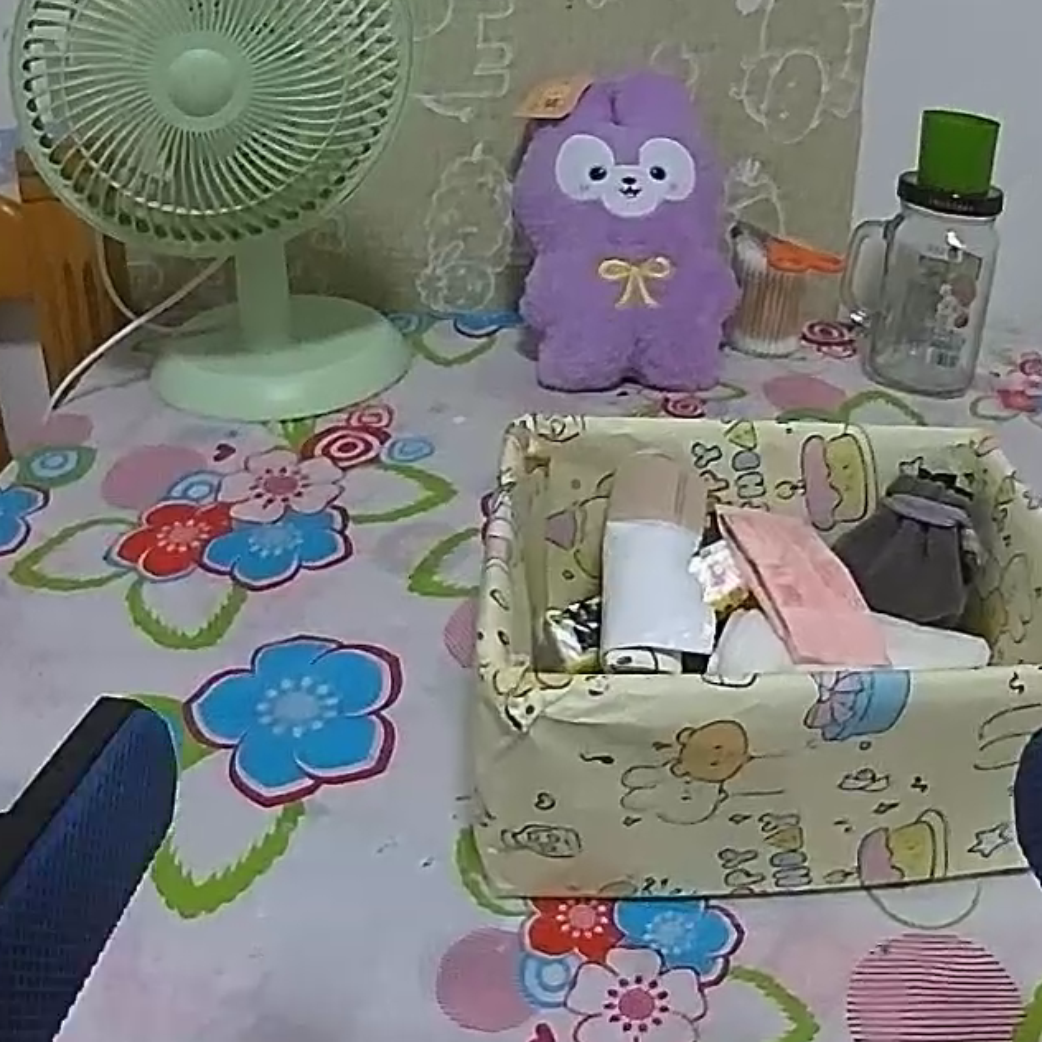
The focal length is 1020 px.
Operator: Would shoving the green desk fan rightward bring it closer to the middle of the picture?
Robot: yes
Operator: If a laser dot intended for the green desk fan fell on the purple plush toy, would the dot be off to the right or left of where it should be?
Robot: right
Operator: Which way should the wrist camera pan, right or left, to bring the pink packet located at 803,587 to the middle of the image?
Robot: right
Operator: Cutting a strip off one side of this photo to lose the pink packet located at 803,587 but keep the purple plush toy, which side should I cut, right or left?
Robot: right
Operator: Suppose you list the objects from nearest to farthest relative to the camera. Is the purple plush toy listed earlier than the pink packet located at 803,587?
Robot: no
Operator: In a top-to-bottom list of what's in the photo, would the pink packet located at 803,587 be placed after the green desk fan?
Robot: yes
